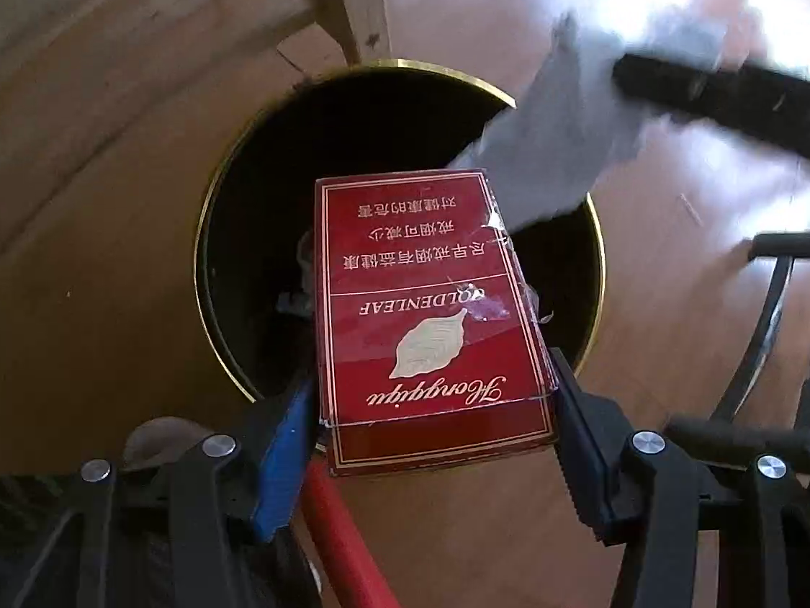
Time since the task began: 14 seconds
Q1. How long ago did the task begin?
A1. The task began 14 seconds ago.

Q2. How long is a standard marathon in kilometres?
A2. A standard marathon is about 42.2 kilometres long.

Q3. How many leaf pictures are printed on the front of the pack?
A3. There is one leaf picture on the front of the pack.

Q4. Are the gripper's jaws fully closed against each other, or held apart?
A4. The jaws are held apart, with a pack between them.

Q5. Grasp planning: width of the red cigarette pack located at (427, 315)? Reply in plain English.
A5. Looks like 0.058 m.

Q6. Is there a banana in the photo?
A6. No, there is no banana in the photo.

